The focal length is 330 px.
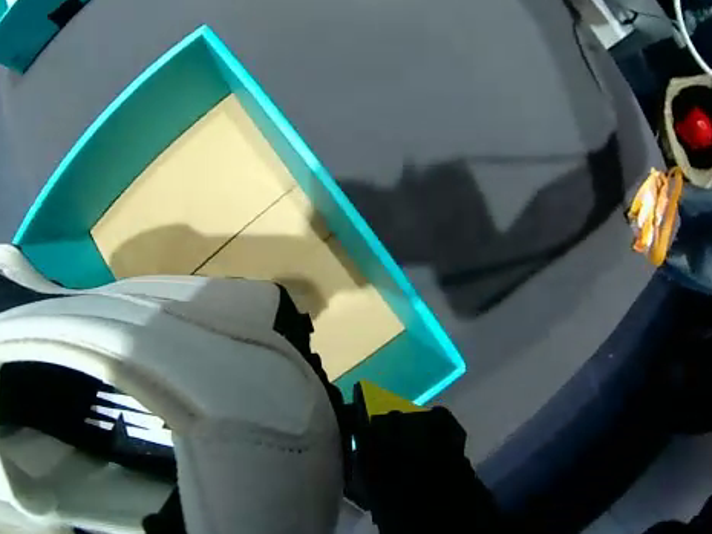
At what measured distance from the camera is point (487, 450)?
0.44 m

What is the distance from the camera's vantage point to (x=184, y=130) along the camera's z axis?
1.072 ft

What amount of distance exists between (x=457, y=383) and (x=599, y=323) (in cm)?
28.6

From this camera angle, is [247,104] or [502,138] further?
[502,138]

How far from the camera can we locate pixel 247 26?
319mm

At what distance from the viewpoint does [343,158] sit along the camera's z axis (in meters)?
0.36

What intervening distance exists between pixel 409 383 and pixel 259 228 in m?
0.23

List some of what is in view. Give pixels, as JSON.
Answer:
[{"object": "white sneaker", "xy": [172, 404]}]

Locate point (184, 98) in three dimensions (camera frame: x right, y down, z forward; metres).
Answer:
(-0.176, -0.175, 0.268)

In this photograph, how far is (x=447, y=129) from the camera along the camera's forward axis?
1.198 ft

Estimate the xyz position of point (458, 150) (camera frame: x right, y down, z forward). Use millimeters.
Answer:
(128, -143, 370)

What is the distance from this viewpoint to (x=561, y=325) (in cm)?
42.3

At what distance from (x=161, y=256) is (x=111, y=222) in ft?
0.30

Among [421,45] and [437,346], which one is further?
[421,45]

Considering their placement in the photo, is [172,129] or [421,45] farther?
[421,45]

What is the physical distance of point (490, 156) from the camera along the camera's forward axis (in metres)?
0.38

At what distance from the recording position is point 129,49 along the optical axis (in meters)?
0.30

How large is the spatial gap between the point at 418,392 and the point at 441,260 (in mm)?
174
